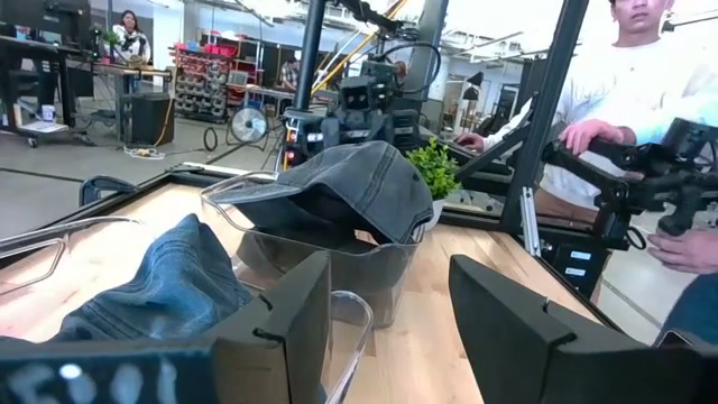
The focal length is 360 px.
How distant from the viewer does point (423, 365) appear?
0.316 meters

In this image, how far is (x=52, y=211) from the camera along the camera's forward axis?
1.950 m

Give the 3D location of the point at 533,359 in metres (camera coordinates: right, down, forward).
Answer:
(0.031, 0.028, 0.066)

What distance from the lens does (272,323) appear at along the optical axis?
0.064 meters

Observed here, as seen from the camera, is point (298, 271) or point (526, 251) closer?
point (298, 271)

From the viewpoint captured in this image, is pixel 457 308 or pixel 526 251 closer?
pixel 457 308

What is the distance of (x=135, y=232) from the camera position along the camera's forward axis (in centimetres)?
43.7

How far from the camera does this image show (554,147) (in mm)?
709

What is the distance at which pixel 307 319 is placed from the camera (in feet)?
0.246

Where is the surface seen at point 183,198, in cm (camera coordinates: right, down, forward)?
(-27.2, -1.2, 55.0)

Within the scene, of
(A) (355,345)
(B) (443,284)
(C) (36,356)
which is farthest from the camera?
(B) (443,284)

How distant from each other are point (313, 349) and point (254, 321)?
0.87 inches

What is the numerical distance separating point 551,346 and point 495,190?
2.542 feet

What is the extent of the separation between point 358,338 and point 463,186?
0.533m

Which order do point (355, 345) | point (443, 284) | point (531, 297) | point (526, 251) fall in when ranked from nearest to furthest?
point (531, 297) < point (355, 345) < point (443, 284) < point (526, 251)

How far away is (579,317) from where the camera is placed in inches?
2.71

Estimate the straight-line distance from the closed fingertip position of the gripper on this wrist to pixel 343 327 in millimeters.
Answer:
254

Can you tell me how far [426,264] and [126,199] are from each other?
432mm

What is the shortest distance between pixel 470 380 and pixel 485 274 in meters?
0.262

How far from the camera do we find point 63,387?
3.6 cm

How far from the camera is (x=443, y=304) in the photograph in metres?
0.407

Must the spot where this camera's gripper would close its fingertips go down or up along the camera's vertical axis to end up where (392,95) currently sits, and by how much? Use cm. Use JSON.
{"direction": "up", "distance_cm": 18.2}

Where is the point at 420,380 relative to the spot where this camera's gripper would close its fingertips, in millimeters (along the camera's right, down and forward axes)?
(38, 125, 188)

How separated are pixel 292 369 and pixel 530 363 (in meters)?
0.044

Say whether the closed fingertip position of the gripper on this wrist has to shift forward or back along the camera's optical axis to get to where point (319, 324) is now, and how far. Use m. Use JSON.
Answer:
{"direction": "back", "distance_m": 0.023}

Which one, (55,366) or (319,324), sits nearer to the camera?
(55,366)

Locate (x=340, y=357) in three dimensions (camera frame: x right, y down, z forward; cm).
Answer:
(-1.8, 12.9, 30.8)
